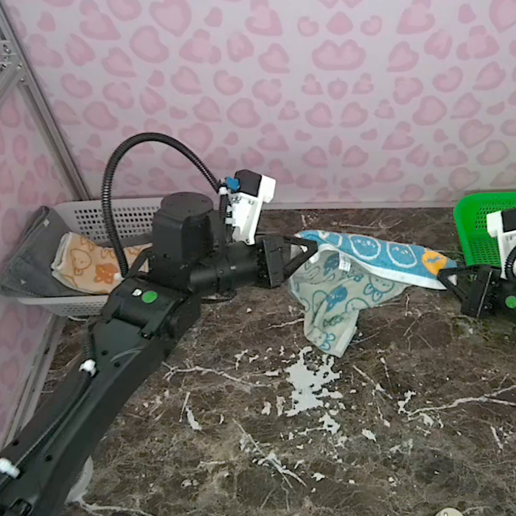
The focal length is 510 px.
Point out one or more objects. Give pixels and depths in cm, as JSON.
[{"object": "grey towel", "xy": [27, 269], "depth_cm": 94.8}]
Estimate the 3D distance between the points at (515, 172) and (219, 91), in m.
0.700
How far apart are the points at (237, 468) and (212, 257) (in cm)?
42.8
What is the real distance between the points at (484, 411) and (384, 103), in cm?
62.7
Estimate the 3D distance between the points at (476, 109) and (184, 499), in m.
0.920
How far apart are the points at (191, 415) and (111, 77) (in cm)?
66.2
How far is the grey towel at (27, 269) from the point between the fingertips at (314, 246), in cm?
58.2
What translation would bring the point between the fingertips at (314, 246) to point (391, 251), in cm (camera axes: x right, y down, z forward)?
10.9, 0.7, 2.5
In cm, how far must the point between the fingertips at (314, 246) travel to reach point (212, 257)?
15.5
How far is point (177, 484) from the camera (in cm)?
83.7
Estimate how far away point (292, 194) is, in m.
1.259
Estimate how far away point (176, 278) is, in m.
0.564
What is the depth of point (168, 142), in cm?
60.1
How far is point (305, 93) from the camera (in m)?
1.046
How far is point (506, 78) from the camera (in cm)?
102.2
